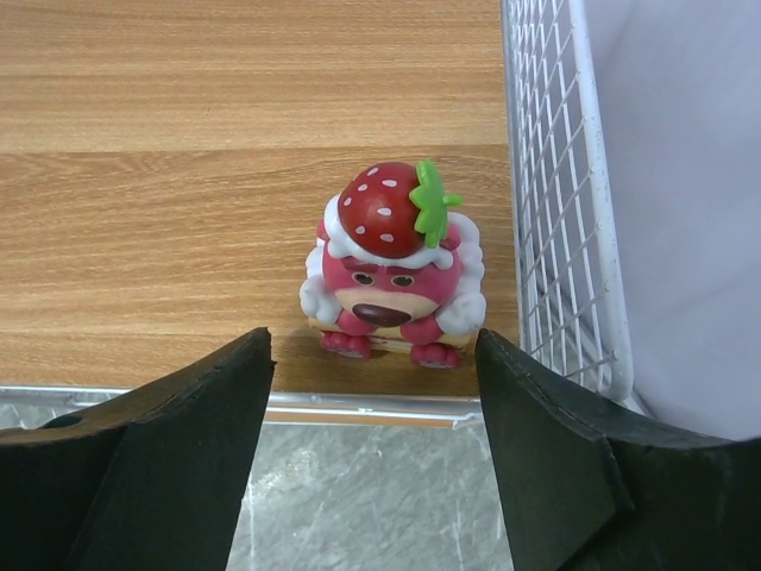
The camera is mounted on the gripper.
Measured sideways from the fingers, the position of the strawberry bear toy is 0.7 cm to the right.
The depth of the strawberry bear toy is 10.6 cm.
